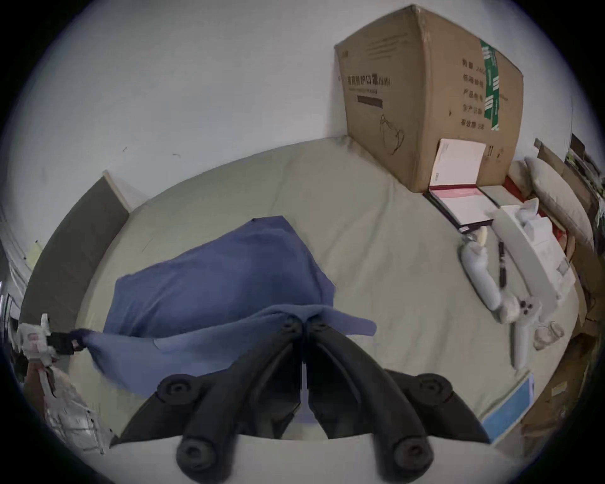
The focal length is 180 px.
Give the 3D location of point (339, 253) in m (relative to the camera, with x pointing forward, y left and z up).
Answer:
(0.324, -0.068, -0.020)

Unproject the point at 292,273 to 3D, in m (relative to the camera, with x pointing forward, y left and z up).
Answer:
(0.288, 0.016, -0.051)

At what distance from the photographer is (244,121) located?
28.32 inches

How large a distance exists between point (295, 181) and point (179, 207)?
49.9 cm

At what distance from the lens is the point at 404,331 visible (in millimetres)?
209

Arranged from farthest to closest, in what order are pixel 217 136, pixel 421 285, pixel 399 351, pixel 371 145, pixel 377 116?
1. pixel 217 136
2. pixel 371 145
3. pixel 377 116
4. pixel 421 285
5. pixel 399 351

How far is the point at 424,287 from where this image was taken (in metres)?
0.245

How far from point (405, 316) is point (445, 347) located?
8.4cm

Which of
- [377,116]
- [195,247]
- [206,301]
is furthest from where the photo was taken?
[377,116]

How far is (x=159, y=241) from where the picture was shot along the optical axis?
48.3cm

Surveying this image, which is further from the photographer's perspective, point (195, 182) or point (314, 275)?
point (195, 182)

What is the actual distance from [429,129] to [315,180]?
1.140 ft

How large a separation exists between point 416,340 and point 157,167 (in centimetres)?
130.5

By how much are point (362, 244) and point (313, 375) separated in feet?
0.916

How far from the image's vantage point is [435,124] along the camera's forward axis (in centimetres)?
27.5

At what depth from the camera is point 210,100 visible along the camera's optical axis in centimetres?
60.1

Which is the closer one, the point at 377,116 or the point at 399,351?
the point at 399,351

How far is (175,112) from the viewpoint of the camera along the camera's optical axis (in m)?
0.592

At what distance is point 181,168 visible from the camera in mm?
816

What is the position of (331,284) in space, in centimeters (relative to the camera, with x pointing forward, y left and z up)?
(28.2, -4.6, -6.7)

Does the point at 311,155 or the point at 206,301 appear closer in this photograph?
the point at 206,301

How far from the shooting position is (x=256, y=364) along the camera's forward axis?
0.200ft

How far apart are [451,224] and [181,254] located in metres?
0.658
